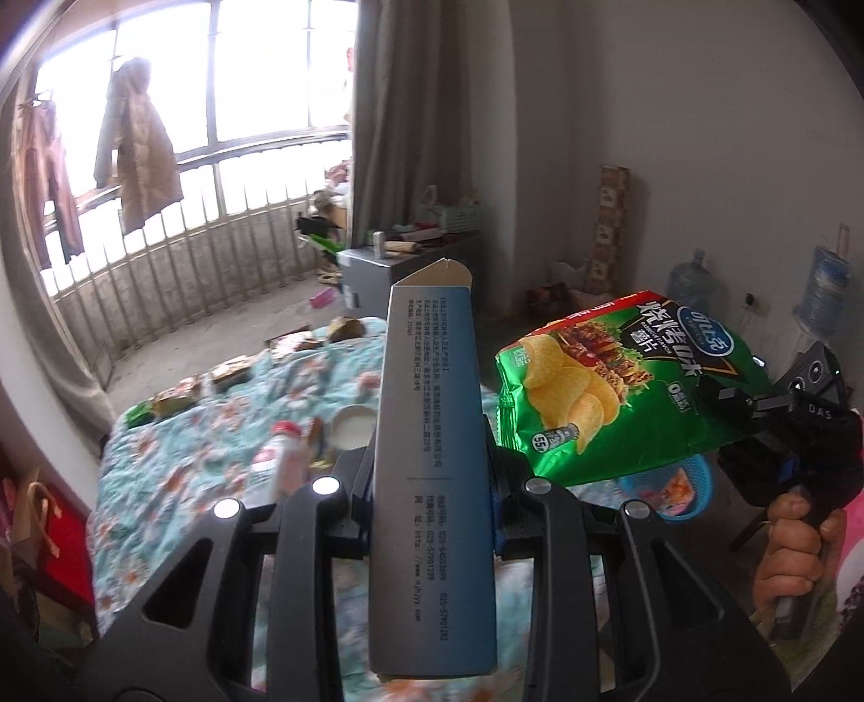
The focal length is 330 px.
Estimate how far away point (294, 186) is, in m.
2.007
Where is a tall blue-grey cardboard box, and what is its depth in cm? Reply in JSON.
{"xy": [432, 368], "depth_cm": 10.3}
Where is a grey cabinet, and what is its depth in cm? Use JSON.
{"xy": [395, 270], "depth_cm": 120.5}
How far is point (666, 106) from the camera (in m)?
1.067
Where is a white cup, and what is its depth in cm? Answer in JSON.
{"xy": [351, 427], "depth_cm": 27.8}
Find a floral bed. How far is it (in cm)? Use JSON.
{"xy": [205, 443], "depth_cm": 35.2}
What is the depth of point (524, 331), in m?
1.531
